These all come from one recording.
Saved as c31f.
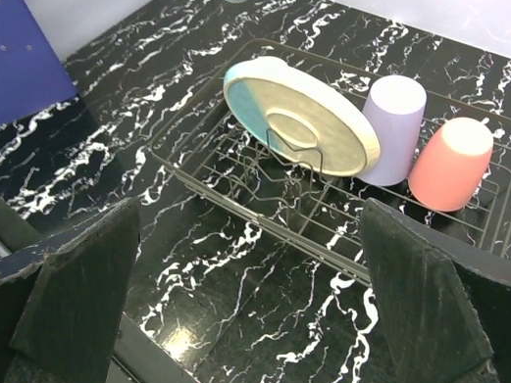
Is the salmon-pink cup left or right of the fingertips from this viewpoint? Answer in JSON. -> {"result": "right"}
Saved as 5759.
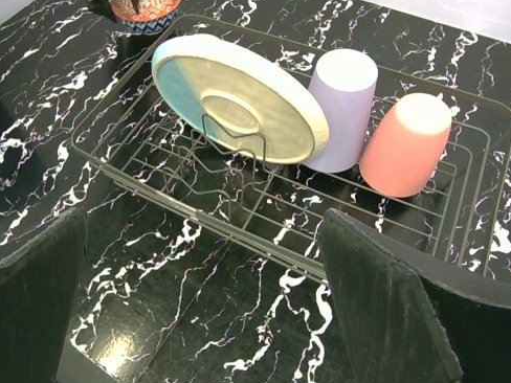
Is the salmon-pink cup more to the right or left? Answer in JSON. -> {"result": "right"}
